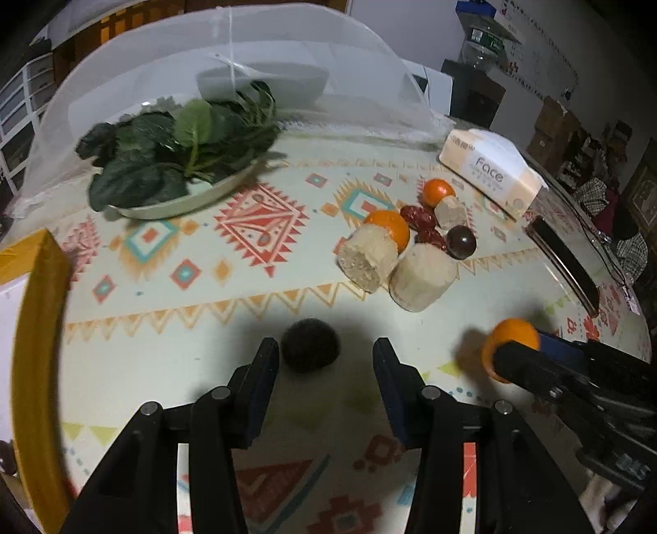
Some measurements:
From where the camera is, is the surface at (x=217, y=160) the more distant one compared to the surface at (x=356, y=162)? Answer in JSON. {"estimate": false}
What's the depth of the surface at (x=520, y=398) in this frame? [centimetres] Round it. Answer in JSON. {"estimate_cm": 12}
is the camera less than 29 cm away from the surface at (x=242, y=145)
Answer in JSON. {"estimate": true}
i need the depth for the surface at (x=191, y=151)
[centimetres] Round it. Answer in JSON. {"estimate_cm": 16}
